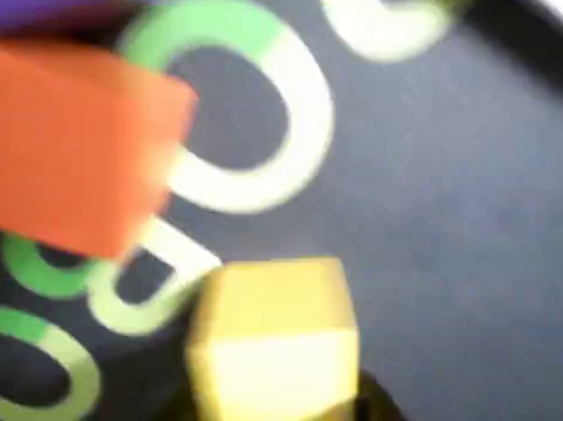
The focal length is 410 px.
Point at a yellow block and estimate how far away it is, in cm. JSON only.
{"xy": [273, 340], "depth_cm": 7.5}
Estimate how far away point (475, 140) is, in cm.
8.7
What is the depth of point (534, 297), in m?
0.102
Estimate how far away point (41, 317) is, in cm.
10.7
